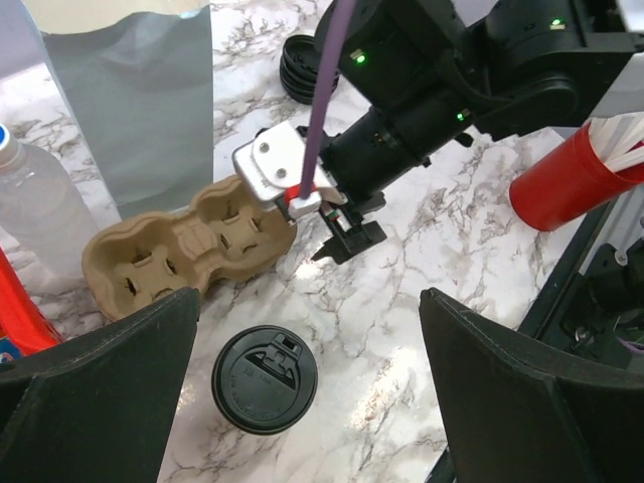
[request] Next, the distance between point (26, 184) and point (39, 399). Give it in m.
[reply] ~0.289 m
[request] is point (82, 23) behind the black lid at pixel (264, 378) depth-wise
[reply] no
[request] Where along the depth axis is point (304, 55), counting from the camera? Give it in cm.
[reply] It's 58.8 cm away.
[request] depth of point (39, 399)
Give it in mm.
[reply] About 66 mm.
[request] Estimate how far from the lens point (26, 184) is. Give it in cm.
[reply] 28.7 cm.
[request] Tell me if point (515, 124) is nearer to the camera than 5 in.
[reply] no
